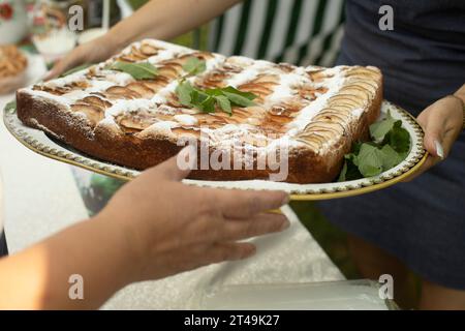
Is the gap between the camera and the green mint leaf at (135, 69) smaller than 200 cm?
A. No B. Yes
B.
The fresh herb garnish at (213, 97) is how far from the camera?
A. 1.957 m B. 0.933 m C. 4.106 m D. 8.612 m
B.
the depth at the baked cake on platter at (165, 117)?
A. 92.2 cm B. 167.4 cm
A.
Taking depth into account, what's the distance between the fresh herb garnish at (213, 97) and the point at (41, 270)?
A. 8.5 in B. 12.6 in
B.
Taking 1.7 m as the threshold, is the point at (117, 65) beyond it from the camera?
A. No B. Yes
A.
